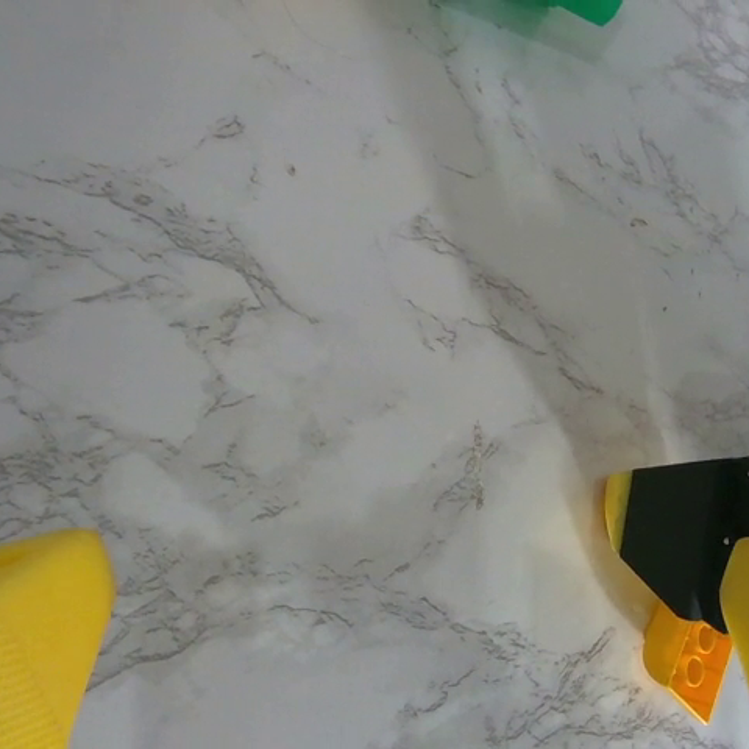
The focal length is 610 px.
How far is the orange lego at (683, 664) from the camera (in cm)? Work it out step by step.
Actual size ≈ 3.6 cm
Edge pixels: (643, 648), (722, 681)
Apparent size = sqrt((722 - 643)^2 + (681 - 648)^2) = 86 px
Distance = focal length * actual size / apparent size = 610 * 3.6 / 86 = 25.5 cm
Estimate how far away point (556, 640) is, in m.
0.258
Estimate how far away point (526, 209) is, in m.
0.297
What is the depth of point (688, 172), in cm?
37.5
